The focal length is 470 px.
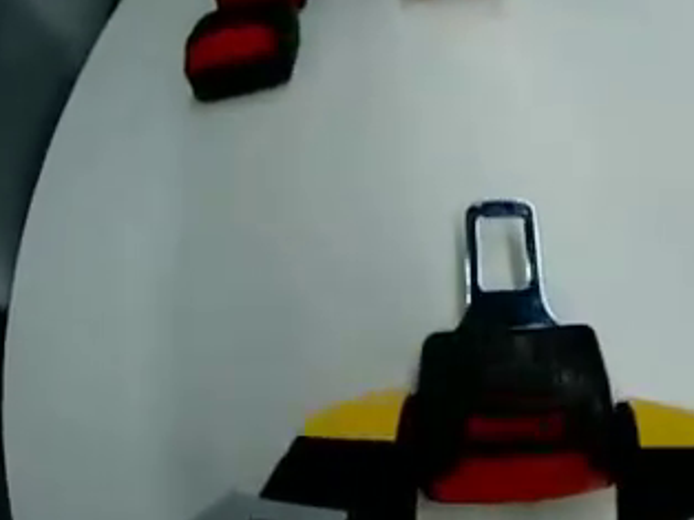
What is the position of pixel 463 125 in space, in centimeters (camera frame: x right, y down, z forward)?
(4.4, -5.2, 17.0)

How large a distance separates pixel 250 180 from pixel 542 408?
0.138 metres

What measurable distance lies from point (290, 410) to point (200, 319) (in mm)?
49

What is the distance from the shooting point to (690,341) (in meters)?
0.117

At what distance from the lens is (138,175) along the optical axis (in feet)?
0.684

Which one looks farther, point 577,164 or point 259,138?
point 259,138

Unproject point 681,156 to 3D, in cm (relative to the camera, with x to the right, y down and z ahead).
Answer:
(12.4, -3.8, 14.0)

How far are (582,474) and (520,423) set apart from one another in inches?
0.83

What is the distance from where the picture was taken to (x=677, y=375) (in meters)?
0.115

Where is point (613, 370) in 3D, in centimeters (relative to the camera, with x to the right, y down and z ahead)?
(7.8, 3.6, 12.2)

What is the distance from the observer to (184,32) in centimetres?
25.1

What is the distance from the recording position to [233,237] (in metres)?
0.178

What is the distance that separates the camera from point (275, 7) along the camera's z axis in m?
0.187

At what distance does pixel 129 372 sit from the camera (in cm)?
16.9

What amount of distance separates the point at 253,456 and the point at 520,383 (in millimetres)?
90

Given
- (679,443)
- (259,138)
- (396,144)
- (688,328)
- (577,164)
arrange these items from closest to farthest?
(679,443), (688,328), (577,164), (396,144), (259,138)

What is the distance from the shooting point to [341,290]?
6.20 inches

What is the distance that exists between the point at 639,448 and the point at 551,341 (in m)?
0.042

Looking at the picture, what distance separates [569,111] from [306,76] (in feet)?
0.387

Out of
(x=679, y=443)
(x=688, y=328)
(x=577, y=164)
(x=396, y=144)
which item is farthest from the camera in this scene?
(x=396, y=144)

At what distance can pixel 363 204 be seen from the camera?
168 millimetres

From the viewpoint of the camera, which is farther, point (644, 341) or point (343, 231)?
point (343, 231)

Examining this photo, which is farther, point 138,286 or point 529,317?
point 138,286
